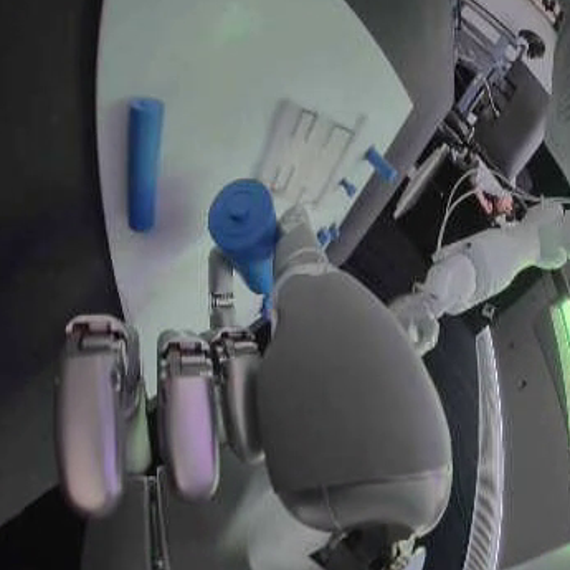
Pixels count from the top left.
* **depth at the rod @ (142, 161):** 7.3 centimeters.
* **the surface at (185, 157) depth (from camera):** 10.5 centimeters.
* **the surface at (390, 131) camera range:** 28.0 centimeters.
* **the surface at (349, 99) distance to camera:** 16.9 centimeters.
* **sensor-to-surface at (202, 185) distance:** 12.6 centimeters.
